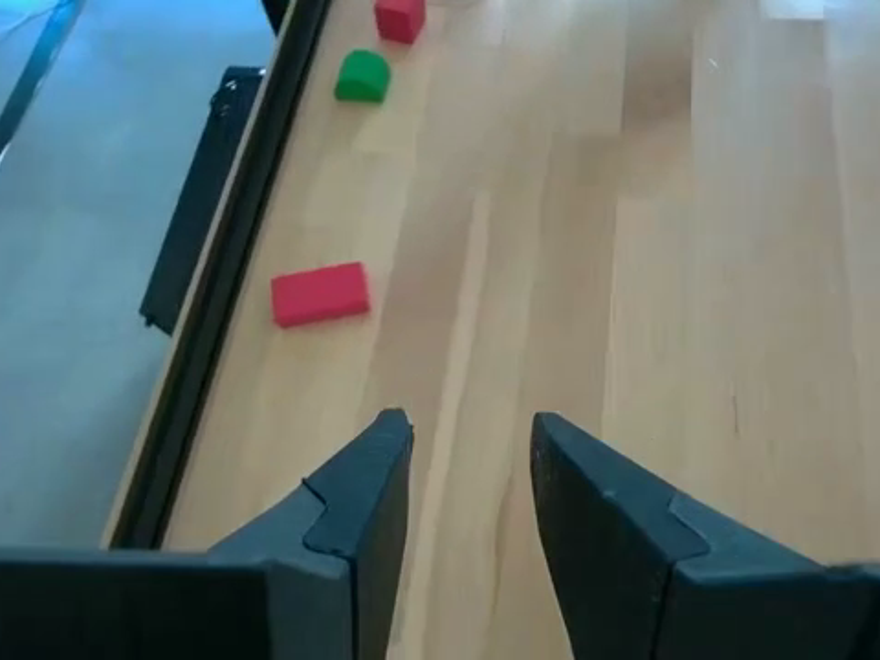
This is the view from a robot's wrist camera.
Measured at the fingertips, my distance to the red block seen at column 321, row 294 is 28.3 centimeters.
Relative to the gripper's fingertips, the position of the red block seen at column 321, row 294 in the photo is higher.
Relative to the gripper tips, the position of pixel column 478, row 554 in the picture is lower.
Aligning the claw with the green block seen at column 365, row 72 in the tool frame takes 5.1 centimeters to the left and 9.1 centimeters up.
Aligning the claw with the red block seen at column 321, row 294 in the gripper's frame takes 7.3 centimeters to the left and 4.8 centimeters down.
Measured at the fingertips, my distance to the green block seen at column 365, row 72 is 39.9 centimeters.
